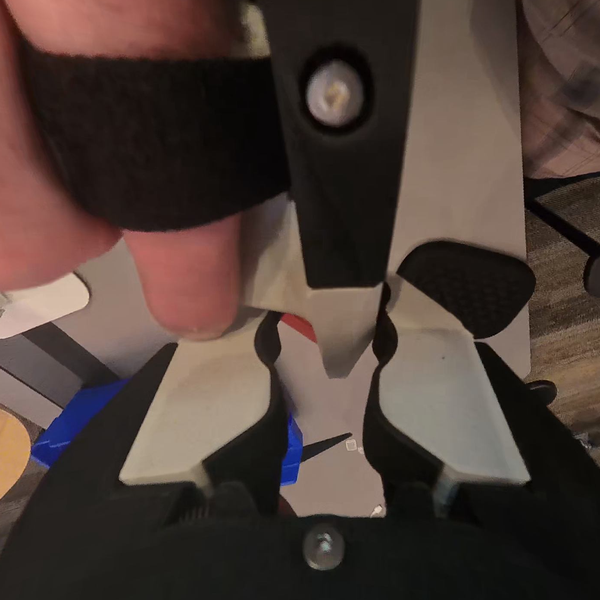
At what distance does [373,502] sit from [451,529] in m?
1.041

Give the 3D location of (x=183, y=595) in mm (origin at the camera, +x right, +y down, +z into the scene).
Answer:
(-15, 38, 45)

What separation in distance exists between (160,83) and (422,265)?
389 mm

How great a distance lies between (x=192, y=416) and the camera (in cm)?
7.4

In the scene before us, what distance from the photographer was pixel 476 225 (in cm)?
38.6

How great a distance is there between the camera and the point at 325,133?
1.56 inches

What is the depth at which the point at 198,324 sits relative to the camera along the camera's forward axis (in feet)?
0.269

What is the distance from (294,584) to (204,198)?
54 millimetres

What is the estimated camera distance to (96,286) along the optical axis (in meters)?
0.426

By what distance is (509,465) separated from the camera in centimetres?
6.0

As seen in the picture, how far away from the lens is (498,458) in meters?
0.061

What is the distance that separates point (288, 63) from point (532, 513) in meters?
0.072

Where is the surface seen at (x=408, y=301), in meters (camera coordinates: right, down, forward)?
(0.034, 0.000, 0.106)

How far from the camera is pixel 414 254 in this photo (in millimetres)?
398

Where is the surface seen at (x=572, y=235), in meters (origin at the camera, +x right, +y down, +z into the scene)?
(0.601, -0.141, 0.719)

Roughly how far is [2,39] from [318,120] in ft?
0.117

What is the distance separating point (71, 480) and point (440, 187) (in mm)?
383

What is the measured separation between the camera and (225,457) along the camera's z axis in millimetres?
65
